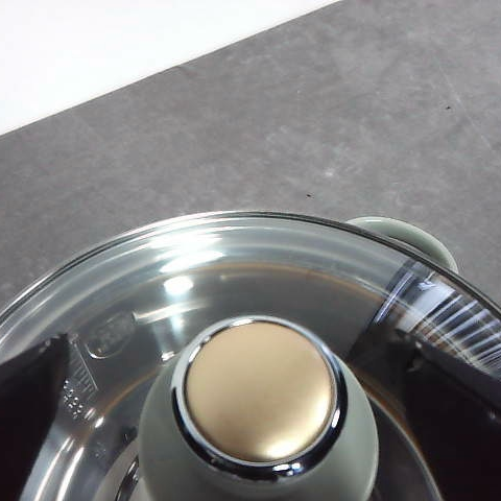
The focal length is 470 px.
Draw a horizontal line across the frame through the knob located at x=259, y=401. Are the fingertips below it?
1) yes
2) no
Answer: 2)
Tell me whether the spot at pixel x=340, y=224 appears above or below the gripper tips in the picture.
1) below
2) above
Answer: 2)
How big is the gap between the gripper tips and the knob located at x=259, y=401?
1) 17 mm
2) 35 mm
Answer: 1)
